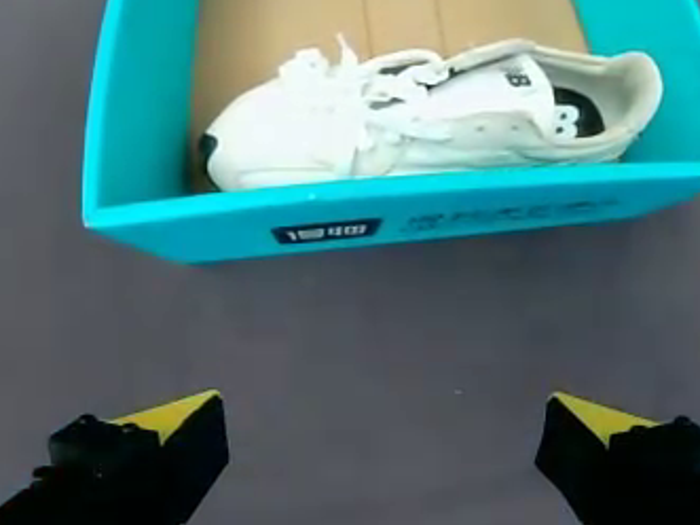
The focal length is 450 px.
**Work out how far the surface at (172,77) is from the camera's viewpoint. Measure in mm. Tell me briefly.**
Looks like 270 millimetres.

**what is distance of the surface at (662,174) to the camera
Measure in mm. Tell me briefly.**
Roughly 183 millimetres from the viewpoint.

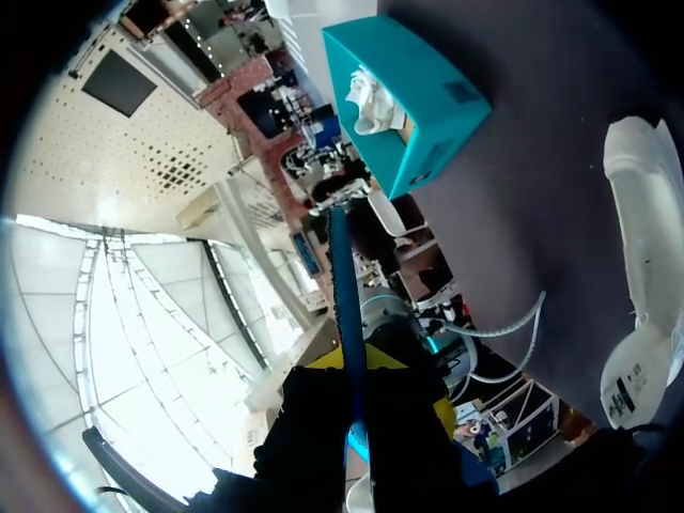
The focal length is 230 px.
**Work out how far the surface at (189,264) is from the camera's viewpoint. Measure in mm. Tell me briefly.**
Looks like 5853 millimetres.

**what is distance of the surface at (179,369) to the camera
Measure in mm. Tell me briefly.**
Roughly 4322 millimetres from the viewpoint.

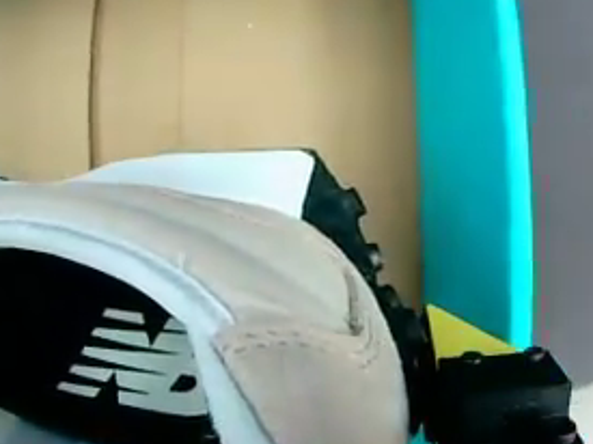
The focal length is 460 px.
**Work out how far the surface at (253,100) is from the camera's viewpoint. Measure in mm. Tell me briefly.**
Looks like 268 millimetres.

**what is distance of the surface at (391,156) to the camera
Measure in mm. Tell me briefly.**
Roughly 267 millimetres from the viewpoint.

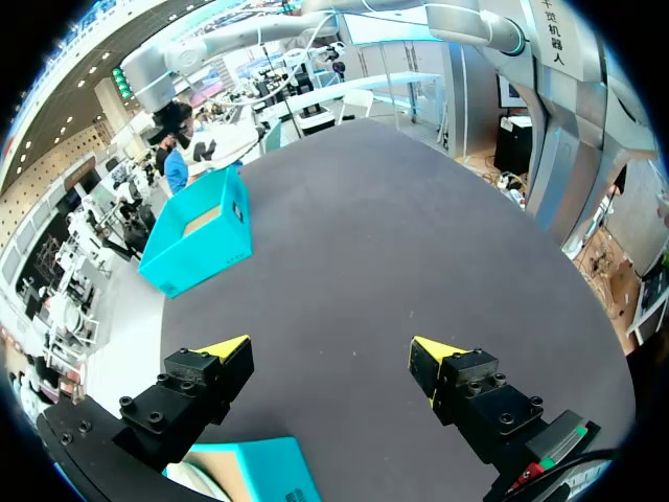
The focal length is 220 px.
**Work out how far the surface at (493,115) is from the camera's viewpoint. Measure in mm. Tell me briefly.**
Looks like 1429 millimetres.

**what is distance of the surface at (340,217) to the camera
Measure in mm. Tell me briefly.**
Roughly 523 millimetres from the viewpoint.

